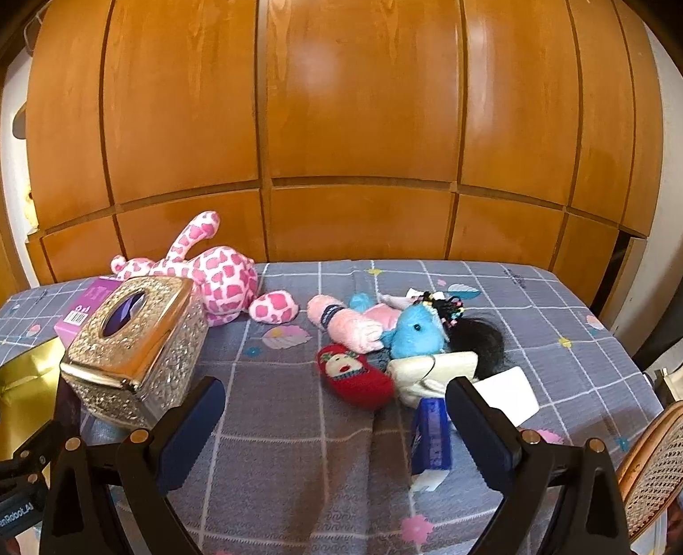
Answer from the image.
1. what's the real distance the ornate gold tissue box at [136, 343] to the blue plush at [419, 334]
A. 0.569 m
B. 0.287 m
B
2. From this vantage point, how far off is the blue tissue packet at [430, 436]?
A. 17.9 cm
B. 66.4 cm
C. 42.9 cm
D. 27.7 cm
A
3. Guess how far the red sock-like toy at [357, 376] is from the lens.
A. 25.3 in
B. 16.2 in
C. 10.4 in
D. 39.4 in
C
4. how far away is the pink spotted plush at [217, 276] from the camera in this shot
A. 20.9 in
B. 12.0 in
B
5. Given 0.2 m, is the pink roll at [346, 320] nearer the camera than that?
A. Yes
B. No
B
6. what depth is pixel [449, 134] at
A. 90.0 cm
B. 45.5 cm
B
